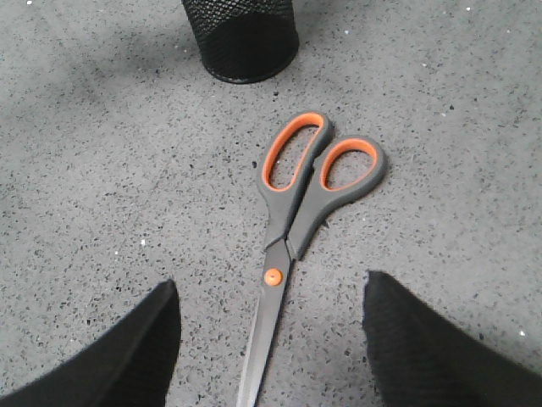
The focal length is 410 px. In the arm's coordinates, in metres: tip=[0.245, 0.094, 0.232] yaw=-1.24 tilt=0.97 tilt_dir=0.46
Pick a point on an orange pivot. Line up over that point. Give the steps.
Orange pivot: pixel (273, 275)
Spot straight below the gripper: (319, 381)
Gap right in the picture ~ -0.020 m
Gap up in the picture ~ 0.053 m
Picture right, in the arm's axes = (cos(yaw), sin(yaw)) = (cos(-1.24), sin(-1.24)) = (0.325, -0.946)
Picture up, in the arm's axes = (-sin(yaw), cos(yaw)) = (0.946, 0.325)
Move = gap right * picture right + gap up * picture up = -0.020 * (0.325, -0.946) + 0.053 * (0.946, 0.325) = (0.044, 0.036) m
New position = tip + move = (0.245, 0.094) + (0.044, 0.036) = (0.289, 0.130) m
Length of the move = sqrt(0.044**2 + 0.036**2) = 0.057 m
Lined up before moving (within 0.02 m)? 0.057 >= 0.02, so no
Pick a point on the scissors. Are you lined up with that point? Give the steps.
Scissors: pixel (298, 207)
Spot straight below the gripper: (319, 381)
Gap right in the picture ~ -0.004 m
Gap up in the picture ~ 0.097 m
Picture right, in the arm's axes = (cos(yaw), sin(yaw)) = (cos(-1.24), sin(-1.24)) = (0.325, -0.946)
Picture up, in the arm's axes = (-sin(yaw), cos(yaw)) = (0.946, 0.325)
Move = gap right * picture right + gap up * picture up = -0.004 * (0.325, -0.946) + 0.097 * (0.946, 0.325) = (0.090, 0.035) m
New position = tip + move = (0.245, 0.094) + (0.090, 0.035) = (0.335, 0.129) m
Length of the move = sqrt(0.090**2 + 0.035**2) = 0.097 m
Lined up (within 0.02 m)? 0.097 >= 0.02, so no
